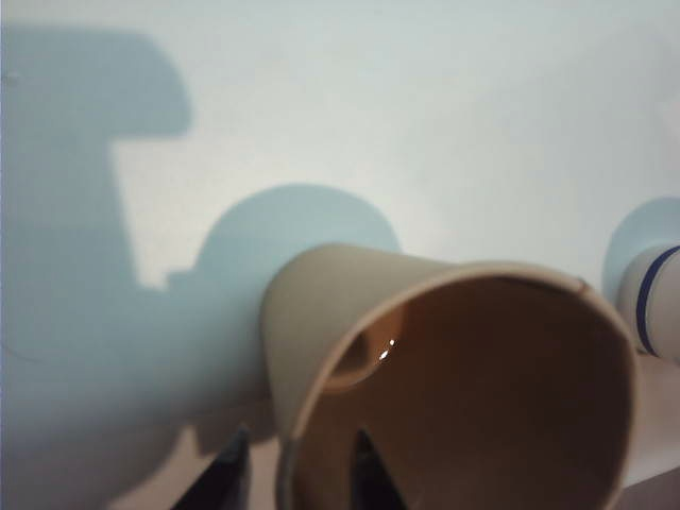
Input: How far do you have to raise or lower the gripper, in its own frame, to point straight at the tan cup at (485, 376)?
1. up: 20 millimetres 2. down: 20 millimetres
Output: 2
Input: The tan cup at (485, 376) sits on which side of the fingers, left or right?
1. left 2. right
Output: 2
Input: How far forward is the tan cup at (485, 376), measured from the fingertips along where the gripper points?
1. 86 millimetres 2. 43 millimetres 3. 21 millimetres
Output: 2
